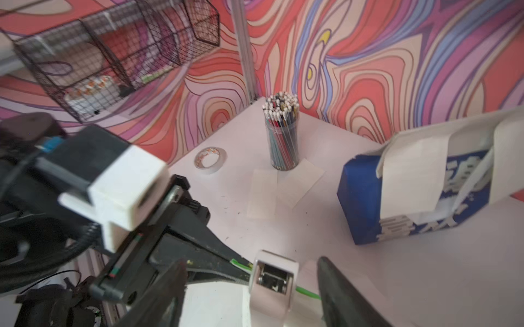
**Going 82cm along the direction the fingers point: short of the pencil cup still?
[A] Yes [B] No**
B

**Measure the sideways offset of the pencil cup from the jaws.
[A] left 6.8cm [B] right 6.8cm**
B

